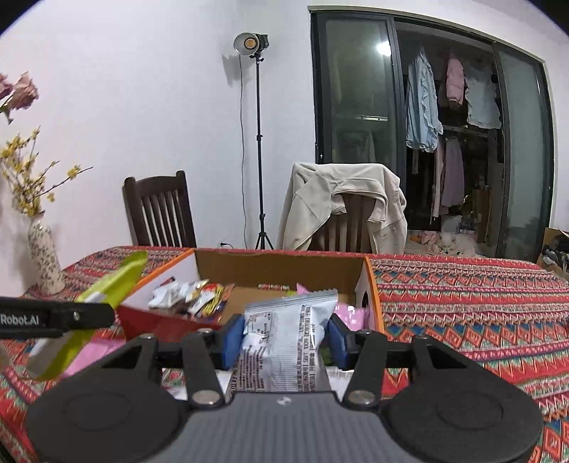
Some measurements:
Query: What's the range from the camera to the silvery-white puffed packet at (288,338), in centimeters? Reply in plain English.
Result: 12 centimetres.
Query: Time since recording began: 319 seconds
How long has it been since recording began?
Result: 319 seconds
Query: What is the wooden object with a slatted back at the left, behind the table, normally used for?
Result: Sitting on
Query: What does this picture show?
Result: A robot gripper holds a shiny silvery-white packet in front of an open box of items on a table with a red patterned cloth, with chairs and an open wardrobe behind.
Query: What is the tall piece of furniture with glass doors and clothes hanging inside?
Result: It is a wardrobe.
